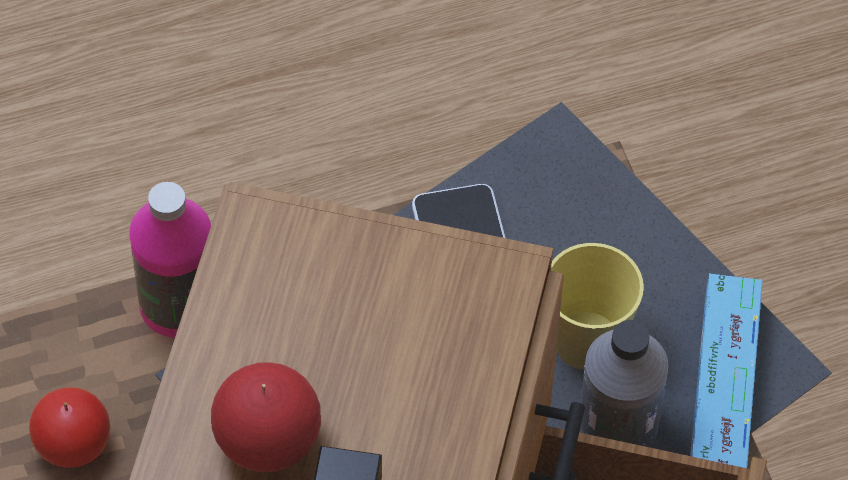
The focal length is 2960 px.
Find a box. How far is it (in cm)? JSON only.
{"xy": [727, 370], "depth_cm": 248.7}
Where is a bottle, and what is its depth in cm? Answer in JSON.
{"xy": [624, 385], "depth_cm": 238.6}
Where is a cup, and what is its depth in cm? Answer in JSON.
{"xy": [594, 296], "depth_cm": 253.3}
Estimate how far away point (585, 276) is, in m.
2.513
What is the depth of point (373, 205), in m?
3.522
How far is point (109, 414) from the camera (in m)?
2.499
